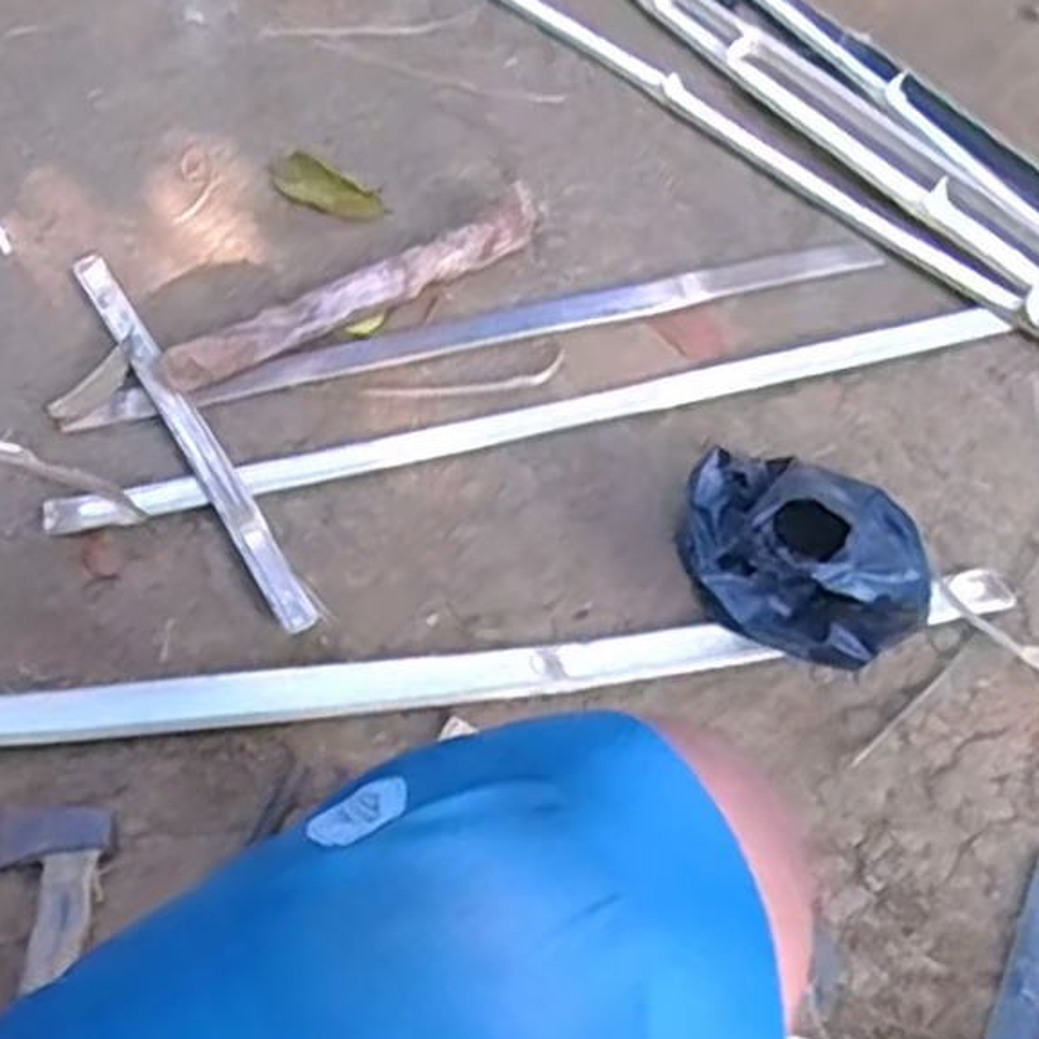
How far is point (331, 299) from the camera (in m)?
1.11
